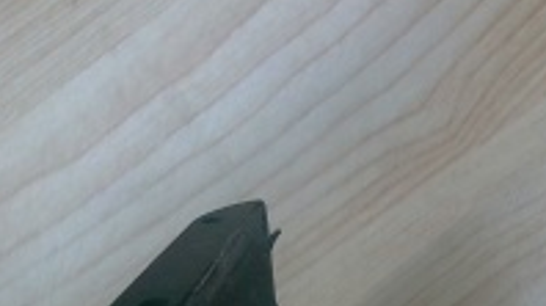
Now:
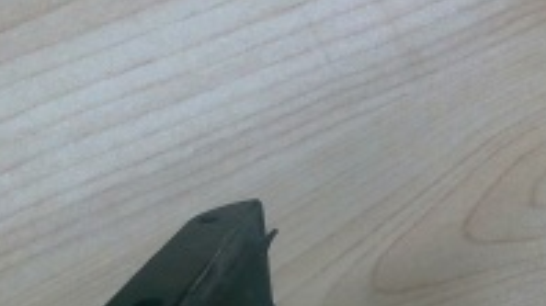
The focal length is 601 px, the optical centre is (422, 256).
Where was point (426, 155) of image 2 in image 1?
out of view
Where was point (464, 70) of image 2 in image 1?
[344, 255]
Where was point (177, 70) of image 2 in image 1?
out of view
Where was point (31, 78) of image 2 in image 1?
out of view
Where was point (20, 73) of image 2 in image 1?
out of view
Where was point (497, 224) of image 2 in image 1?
out of view
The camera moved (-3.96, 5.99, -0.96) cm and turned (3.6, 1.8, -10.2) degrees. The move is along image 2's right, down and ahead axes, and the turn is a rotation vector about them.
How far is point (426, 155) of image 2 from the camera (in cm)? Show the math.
Match in image 1: out of view, so can't triangulate
Depth ≈ 17.1 cm
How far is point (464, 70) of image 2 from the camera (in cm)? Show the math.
Match in image 1: (344, 255)
Lens distortion: small
With the camera's turn undone = (344, 255) rotated by (-3.6, -1.8, 10.2) degrees = (323, 277)
Disparity in y = 277 - 70 = 207 px
Pixels from centre = 277 - 256 = 21 px
Depth = (focal length * move down - pixels from centre * move ahead) / disparity = (601 * 5.99 - 21 * (-0.96)) / 207 = (3599.99 - (-20.16)) / 207 = 3620.15 / 207 = 17.5 cm
